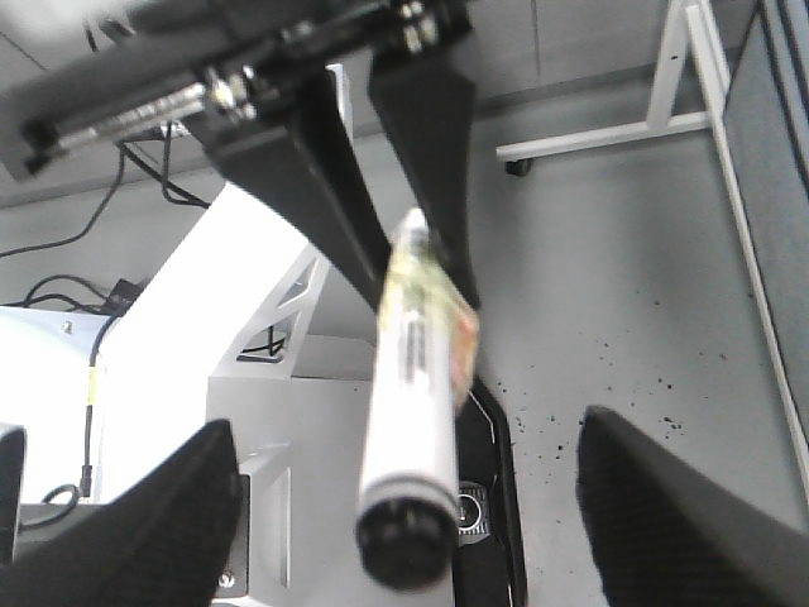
What's the distance between the gripper's fingertips and the marker at pixel (412, 416)?
(A) 1.4 centimeters
(B) 2.5 centimeters
Answer:
B
